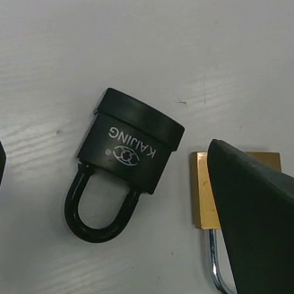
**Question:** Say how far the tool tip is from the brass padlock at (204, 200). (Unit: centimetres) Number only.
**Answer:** 11.3

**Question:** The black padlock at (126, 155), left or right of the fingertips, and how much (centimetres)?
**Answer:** 1.1 right

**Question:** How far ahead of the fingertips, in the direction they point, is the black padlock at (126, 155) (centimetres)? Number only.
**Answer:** 2.8

